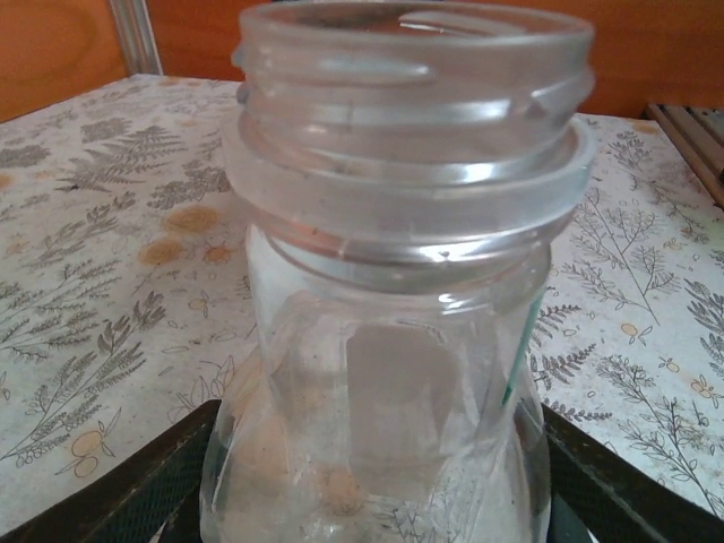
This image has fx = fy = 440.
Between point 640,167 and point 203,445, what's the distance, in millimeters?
approx. 450 millimeters
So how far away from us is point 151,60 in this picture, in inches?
approx. 27.1 inches
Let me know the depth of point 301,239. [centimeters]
approx. 22.6 centimeters
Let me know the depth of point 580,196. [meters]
approx. 0.355 meters
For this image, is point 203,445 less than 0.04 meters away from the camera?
no
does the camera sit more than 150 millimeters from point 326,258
yes
